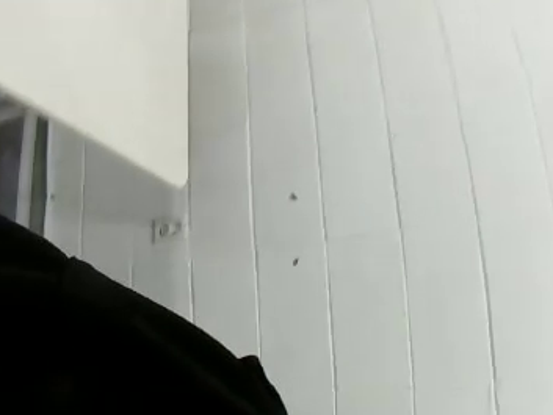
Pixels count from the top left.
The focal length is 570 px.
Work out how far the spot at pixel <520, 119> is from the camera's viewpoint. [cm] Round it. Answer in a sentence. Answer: The spot at pixel <520, 119> sits 86 cm from the camera.
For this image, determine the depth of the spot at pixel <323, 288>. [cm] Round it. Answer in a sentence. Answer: In camera coordinates, the spot at pixel <323, 288> has a depth of 94 cm.
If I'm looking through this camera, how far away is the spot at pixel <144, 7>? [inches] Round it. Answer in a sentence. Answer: The spot at pixel <144, 7> is at a depth of 39 in.
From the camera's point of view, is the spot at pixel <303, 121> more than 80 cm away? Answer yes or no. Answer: Yes.
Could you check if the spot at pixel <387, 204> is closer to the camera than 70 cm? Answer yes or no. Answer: No.
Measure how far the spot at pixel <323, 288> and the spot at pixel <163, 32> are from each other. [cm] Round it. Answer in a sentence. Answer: distance from the spot at pixel <323, 288> to the spot at pixel <163, 32> is roughly 57 cm
